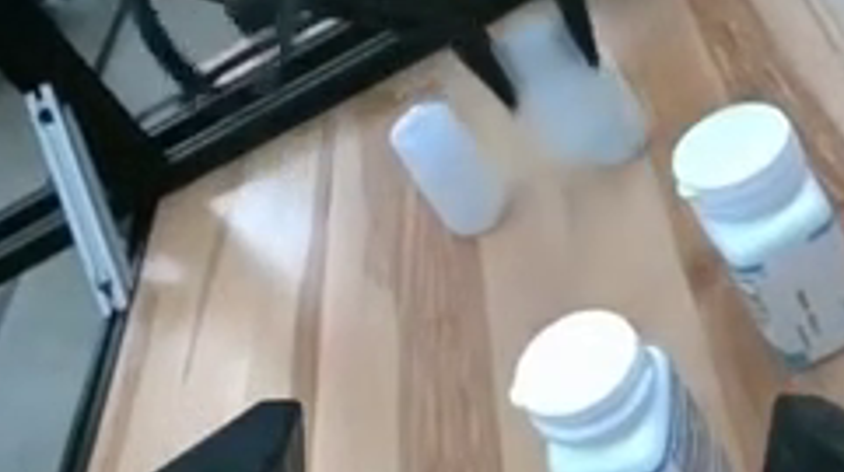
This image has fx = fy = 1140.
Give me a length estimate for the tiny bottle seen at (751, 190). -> Roughly 92 mm
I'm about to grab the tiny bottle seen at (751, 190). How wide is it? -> Roughly 36 mm
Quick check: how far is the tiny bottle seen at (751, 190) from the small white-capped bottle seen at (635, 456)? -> Roughly 93 mm
